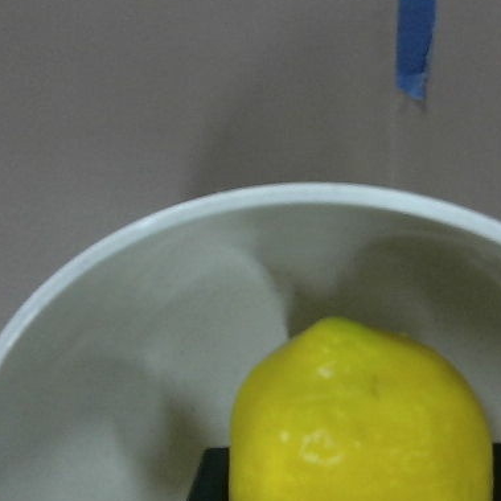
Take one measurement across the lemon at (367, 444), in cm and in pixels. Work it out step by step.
Physical span ≈ 5.8 cm
Edges: (231, 444), (491, 444)
Span in pixels = 491 - 231 = 260 px
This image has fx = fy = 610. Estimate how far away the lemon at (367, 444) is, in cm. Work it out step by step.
Depth = focal length × physical span / span in pixels = 610 × 5.8 / 260 = 13.6 cm
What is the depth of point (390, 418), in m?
0.126
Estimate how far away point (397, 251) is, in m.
0.168
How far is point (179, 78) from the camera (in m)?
0.172
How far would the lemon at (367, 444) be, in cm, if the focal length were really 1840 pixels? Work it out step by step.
Depth = focal length × physical span / span in pixels = 1840 × 5.8 / 260 = 41.0 cm
